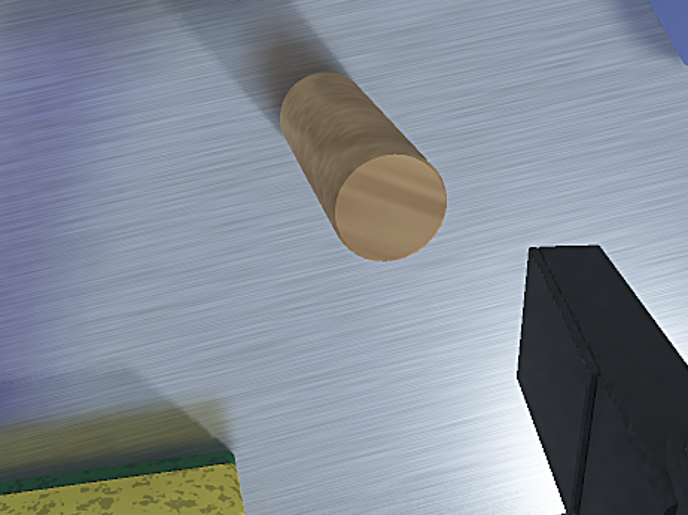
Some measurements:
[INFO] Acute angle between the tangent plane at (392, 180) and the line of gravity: 90°
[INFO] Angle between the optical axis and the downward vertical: 27°
